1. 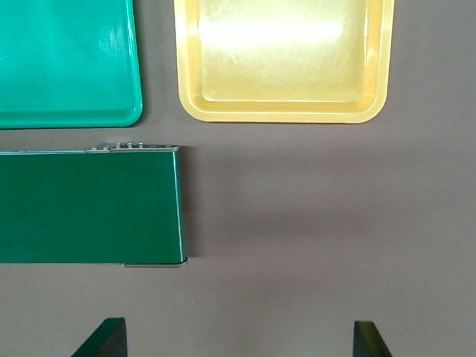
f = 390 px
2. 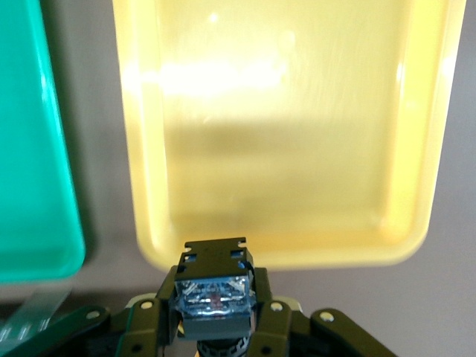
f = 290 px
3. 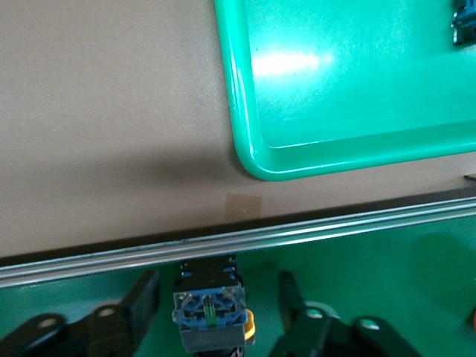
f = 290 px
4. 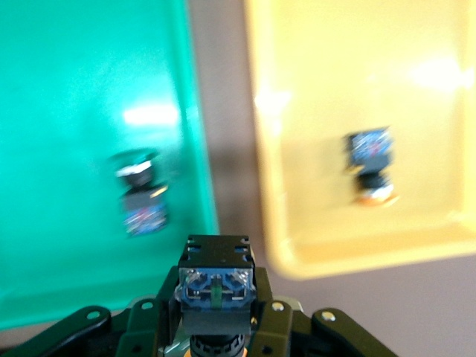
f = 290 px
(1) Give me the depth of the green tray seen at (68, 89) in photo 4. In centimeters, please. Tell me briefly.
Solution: Its depth is about 27.2 centimeters.
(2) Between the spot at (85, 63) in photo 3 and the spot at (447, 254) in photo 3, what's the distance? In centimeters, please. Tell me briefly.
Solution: 27.6 centimeters or so.
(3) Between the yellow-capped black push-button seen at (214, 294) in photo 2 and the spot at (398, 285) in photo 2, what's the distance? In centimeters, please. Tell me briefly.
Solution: Roughly 26.7 centimeters.
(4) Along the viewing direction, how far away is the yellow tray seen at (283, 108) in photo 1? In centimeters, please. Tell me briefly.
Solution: Maybe 51.2 centimeters.
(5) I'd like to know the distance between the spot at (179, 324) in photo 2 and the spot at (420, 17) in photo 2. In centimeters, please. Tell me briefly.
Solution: Just about 29.0 centimeters.
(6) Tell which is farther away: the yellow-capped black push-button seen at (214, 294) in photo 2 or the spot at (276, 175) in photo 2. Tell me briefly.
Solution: The spot at (276, 175) in photo 2 is farther.
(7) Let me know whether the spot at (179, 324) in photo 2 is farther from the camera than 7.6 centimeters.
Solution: yes
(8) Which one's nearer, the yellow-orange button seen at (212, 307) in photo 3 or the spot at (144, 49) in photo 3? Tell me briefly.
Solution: The yellow-orange button seen at (212, 307) in photo 3 is closer to the camera.
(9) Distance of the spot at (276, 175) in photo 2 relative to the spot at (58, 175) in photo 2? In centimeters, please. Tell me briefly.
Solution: 19.2 centimeters
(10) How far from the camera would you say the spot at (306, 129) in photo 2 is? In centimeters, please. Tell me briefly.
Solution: Roughly 26.1 centimeters from the viewpoint.
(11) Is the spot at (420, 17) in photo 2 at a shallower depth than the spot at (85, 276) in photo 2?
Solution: yes
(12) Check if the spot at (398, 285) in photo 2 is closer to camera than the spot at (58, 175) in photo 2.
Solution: no
